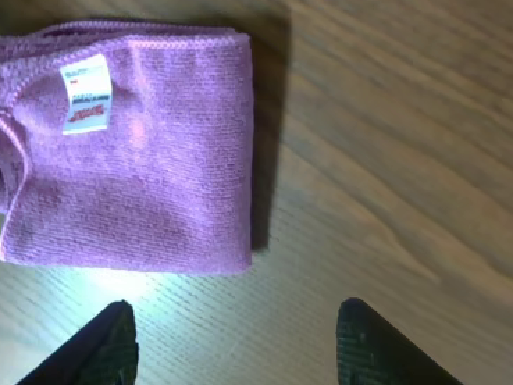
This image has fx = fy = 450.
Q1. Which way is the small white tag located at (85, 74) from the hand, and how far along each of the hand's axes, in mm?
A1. 66 mm to the left / 26 mm up / 129 mm forward

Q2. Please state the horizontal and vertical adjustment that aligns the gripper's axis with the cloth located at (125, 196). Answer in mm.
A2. 54 mm to the left / 37 mm down

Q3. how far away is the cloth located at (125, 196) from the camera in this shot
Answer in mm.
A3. Approximately 230 mm

